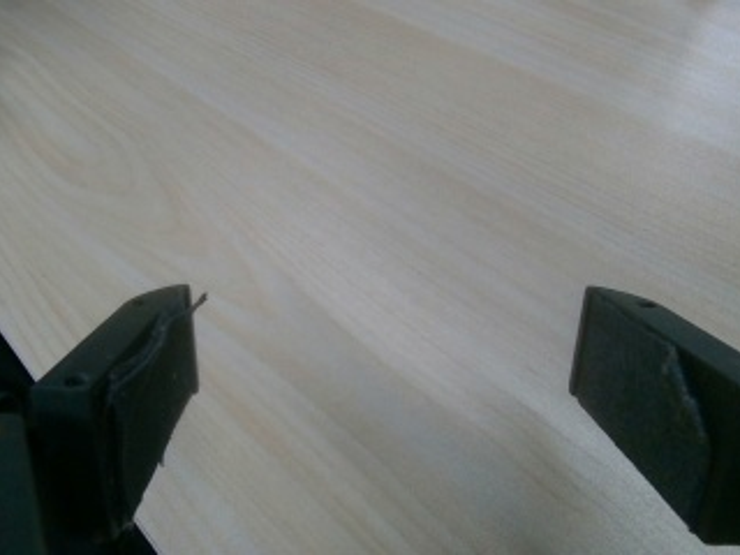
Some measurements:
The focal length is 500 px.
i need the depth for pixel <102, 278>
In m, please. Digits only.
0.166

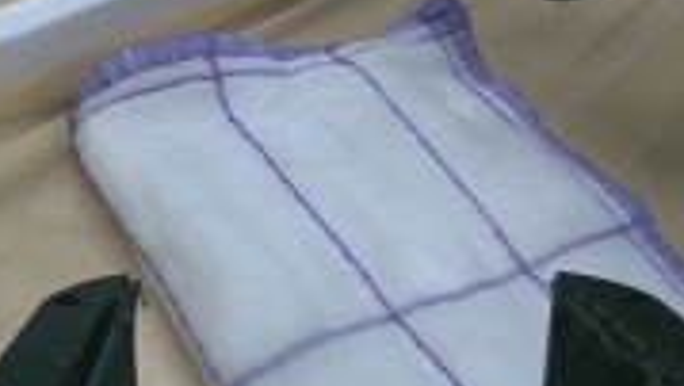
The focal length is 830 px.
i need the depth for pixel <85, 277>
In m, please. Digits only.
0.182

